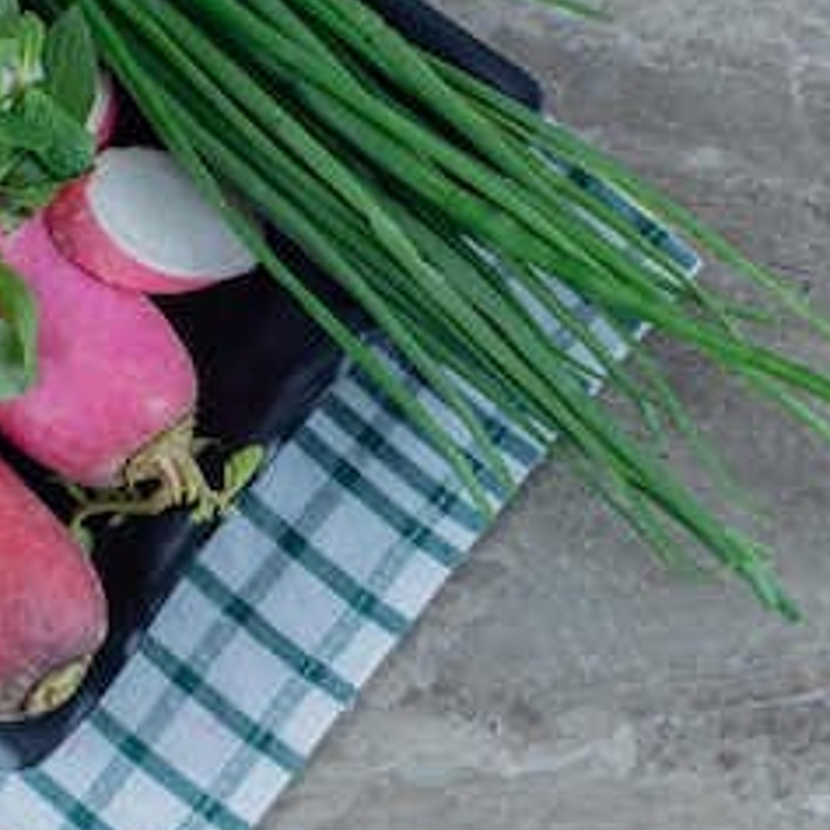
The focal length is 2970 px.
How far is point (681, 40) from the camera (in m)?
0.88
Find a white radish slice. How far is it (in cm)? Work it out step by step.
Location: (148, 225)
Opposite edges: (57, 194), (253, 260)
Span in pixels = sqrt((253 - 57)^2 + (260 - 194)^2) = 207 px
True span ≈ 5.2 cm
Distance = focal length * true span / span in pixels = 2970 * 5.2 / 207 = 74.6 cm
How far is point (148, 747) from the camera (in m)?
0.84
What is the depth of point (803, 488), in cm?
87.9
